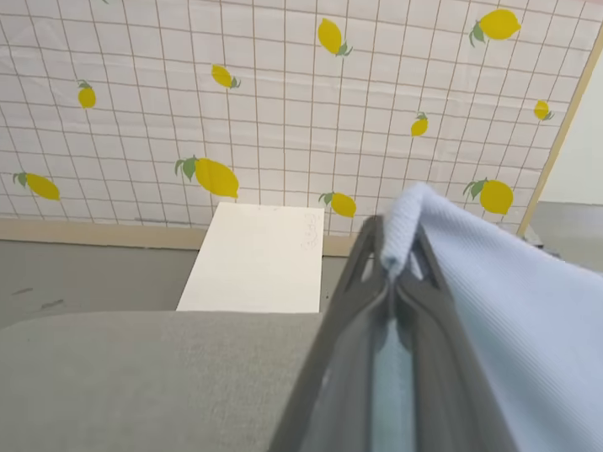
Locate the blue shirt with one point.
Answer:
(595, 382)

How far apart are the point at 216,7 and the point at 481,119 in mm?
505

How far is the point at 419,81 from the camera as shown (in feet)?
2.304

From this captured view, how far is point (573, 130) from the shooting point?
909mm

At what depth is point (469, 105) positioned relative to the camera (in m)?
0.723

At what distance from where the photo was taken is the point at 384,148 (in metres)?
0.794

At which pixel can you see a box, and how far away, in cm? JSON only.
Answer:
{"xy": [254, 260], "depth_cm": 78.1}

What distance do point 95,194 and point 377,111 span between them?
0.600m

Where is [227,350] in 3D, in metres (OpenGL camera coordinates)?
(-0.063, -0.109, -0.385)

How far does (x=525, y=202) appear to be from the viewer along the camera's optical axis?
0.851 m

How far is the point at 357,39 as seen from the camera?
0.667 metres

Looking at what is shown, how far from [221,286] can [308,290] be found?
0.146m

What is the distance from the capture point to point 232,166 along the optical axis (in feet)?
2.779

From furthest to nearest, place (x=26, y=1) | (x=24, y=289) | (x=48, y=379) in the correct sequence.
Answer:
(x=24, y=289) → (x=26, y=1) → (x=48, y=379)

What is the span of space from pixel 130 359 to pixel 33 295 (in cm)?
64.7

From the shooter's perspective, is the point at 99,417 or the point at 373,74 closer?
the point at 99,417

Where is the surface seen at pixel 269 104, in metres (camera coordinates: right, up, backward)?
(-0.056, 0.222, -0.754)

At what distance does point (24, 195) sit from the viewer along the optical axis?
92.9cm

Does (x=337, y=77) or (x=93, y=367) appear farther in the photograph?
(x=337, y=77)
